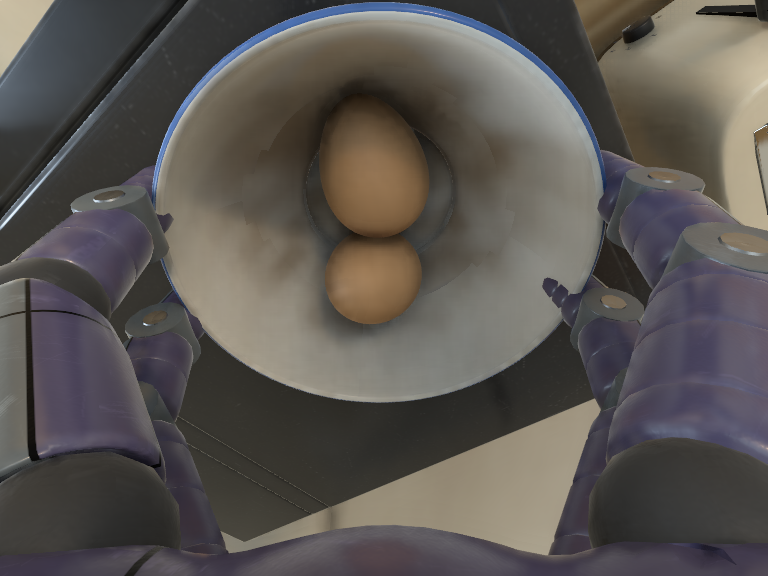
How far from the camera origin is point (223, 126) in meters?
0.128

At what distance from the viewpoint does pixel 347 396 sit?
0.178 meters

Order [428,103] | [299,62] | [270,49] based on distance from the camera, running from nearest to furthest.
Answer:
1. [270,49]
2. [299,62]
3. [428,103]

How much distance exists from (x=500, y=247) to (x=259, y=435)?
9.26 inches

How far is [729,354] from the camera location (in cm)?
5.2

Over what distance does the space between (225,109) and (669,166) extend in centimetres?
34.4

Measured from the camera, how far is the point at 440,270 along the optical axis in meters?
0.197

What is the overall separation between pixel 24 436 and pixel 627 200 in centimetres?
13.6

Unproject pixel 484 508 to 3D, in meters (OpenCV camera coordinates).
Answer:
(0.136, 0.298, 0.531)

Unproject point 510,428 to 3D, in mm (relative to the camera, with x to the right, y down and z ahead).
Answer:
(97, 108, 302)

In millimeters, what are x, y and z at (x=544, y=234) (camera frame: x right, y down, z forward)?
(64, -21, 157)

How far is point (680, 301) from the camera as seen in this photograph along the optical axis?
6.7 cm

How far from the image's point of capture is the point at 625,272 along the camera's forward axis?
222 mm

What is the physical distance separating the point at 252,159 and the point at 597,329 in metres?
0.138

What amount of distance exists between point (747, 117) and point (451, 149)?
226mm

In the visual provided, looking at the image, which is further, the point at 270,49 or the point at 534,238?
the point at 534,238

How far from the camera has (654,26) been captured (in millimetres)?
343

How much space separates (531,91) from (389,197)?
0.180 feet

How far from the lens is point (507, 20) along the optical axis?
0.154 meters

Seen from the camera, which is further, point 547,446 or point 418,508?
point 418,508

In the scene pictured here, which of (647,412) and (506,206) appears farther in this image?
(506,206)

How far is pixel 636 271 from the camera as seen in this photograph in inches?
8.71

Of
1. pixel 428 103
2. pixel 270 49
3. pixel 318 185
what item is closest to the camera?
pixel 270 49
